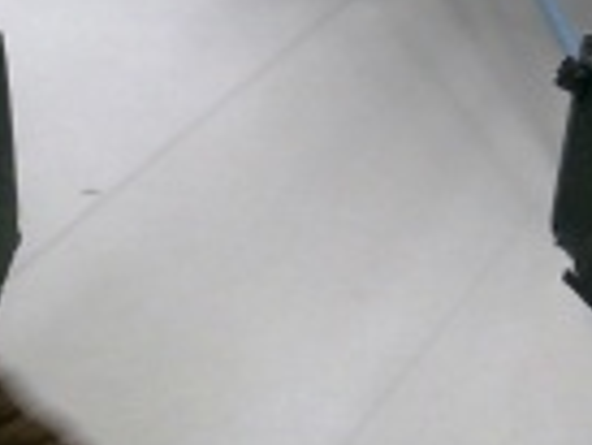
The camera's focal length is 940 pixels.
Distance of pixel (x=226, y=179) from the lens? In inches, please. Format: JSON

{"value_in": 10.6}

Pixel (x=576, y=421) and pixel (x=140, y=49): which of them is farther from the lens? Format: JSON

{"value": "pixel (x=140, y=49)"}

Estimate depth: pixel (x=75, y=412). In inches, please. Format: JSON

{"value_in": 8.7}

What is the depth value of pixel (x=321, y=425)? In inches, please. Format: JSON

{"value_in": 9.2}

